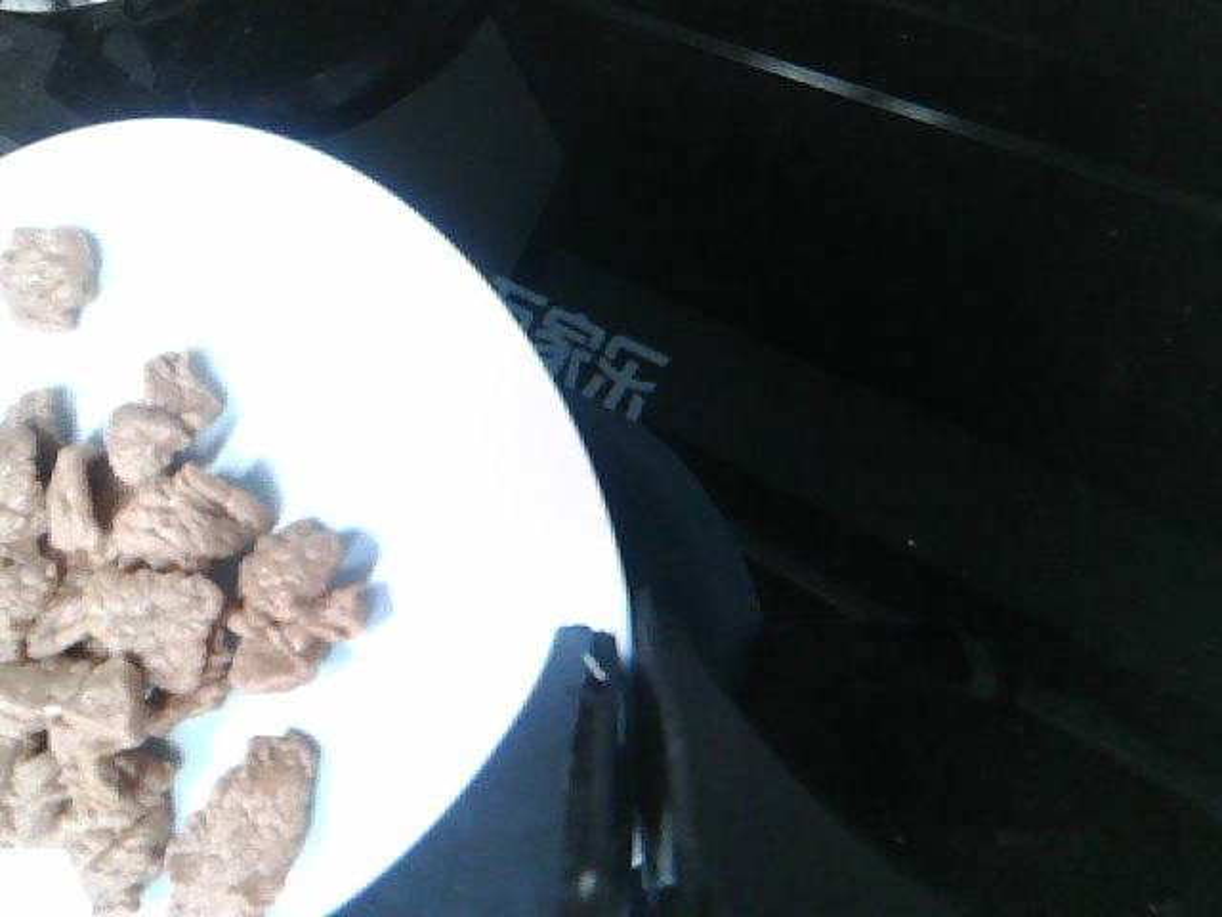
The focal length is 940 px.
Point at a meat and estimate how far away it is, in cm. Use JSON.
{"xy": [231, 860], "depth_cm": 14.0}
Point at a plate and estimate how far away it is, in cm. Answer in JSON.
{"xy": [396, 411], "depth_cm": 13.5}
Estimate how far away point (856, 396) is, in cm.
17.7
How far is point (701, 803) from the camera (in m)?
0.074
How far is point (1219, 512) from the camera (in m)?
0.156
